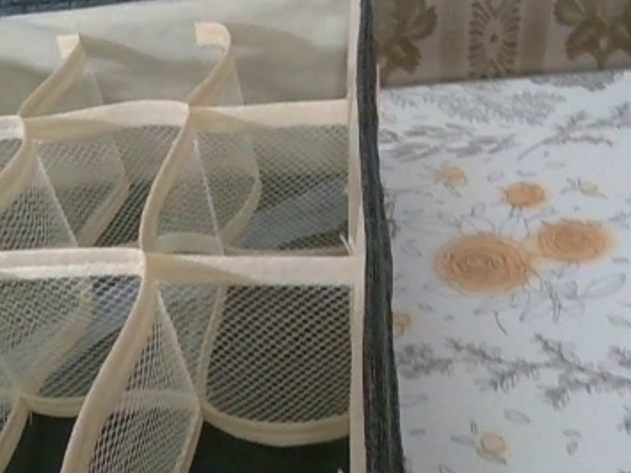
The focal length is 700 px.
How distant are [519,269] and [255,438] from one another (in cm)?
13.6

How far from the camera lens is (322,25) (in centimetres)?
30.3

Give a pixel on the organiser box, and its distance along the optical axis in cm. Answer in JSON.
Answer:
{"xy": [372, 329], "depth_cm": 14.1}

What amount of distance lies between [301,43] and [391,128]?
4.09 inches

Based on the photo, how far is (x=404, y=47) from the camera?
467 mm

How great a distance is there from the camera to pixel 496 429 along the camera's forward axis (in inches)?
9.00

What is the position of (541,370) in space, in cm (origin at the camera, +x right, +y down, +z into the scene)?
(8.0, 4.8, 24.8)

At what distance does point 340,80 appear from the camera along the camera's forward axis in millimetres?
316

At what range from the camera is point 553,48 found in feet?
1.532

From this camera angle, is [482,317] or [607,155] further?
[607,155]

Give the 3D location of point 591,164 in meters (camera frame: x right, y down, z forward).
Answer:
(0.136, -0.035, 0.352)

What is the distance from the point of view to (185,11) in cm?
30.4

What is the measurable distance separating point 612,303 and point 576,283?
1.6 centimetres

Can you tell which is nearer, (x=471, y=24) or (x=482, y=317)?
(x=482, y=317)

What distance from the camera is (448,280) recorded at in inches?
11.47

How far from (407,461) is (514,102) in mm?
255

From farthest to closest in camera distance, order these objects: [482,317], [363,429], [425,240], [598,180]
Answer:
[598,180] > [425,240] > [482,317] > [363,429]

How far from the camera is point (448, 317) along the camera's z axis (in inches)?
10.77
